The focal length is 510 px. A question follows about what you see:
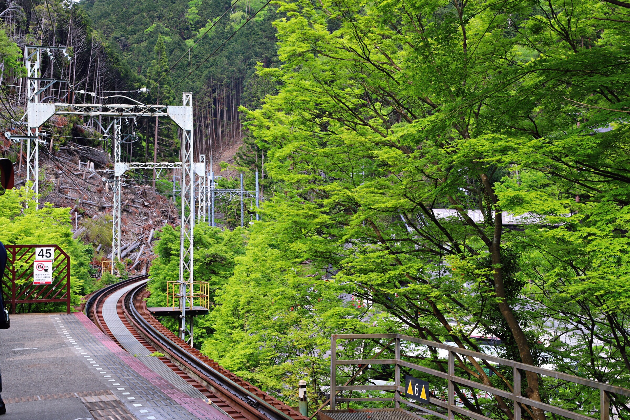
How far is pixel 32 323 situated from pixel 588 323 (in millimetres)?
13533

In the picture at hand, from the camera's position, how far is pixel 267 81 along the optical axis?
68.1 m

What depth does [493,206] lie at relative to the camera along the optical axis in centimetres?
954

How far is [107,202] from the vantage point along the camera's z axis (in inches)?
1960

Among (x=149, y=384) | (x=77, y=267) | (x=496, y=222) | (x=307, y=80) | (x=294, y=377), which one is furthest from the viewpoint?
(x=77, y=267)

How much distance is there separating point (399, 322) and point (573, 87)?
268 inches

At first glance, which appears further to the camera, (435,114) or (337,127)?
(337,127)

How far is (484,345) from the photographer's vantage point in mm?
13766

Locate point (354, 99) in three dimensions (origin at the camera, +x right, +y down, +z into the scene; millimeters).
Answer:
(983, -2753, 12578)

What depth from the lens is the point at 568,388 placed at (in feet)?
35.6

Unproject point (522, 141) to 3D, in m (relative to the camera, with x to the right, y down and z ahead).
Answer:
(3.00, -0.99, 7.30)

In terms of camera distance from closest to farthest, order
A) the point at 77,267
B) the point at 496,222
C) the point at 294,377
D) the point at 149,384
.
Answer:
the point at 149,384 < the point at 496,222 < the point at 294,377 < the point at 77,267

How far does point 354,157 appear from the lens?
12.5 m

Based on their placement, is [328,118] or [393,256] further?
[328,118]

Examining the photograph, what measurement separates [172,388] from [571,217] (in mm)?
6503

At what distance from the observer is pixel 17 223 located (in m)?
17.3

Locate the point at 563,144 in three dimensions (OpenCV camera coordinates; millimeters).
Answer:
(3367, -888, 6863)

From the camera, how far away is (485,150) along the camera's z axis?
749 cm

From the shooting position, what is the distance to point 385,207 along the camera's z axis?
1023cm

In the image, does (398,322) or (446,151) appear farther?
(398,322)

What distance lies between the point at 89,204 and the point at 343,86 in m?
39.7

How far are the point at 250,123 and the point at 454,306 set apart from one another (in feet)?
25.6

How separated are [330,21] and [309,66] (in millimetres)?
3939
